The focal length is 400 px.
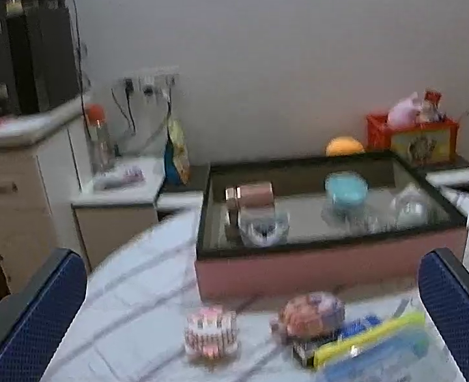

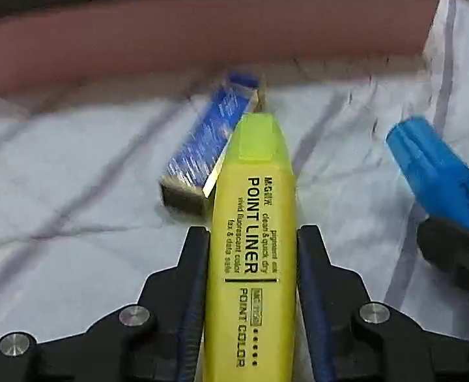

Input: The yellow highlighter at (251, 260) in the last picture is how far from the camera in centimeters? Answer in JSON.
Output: {"value_cm": 11.2}
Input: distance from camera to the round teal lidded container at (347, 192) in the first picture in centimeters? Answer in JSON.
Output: {"value_cm": 49.7}
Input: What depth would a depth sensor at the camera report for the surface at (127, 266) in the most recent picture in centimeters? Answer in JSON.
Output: {"value_cm": 14.1}
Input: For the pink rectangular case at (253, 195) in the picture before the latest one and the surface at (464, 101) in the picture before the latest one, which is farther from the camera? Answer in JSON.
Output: {"value": "surface at (464, 101) in the picture before the latest one"}
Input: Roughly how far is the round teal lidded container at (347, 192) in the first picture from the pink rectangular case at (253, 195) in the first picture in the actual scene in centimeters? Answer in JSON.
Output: {"value_cm": 13.5}
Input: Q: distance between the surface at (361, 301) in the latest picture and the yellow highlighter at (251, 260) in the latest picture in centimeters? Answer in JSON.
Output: {"value_cm": 3.4}
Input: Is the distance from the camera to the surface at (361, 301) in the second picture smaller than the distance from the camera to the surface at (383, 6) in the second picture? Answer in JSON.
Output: {"value": true}
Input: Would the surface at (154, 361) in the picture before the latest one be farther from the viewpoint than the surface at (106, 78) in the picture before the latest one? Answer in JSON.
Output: {"value": false}
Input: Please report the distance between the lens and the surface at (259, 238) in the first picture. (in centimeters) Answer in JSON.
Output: {"value_cm": 41.8}
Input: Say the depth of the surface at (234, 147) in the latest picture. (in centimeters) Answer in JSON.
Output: {"value_cm": 14.3}
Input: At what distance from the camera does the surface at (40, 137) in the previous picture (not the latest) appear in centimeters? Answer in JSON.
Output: {"value_cm": 111.3}
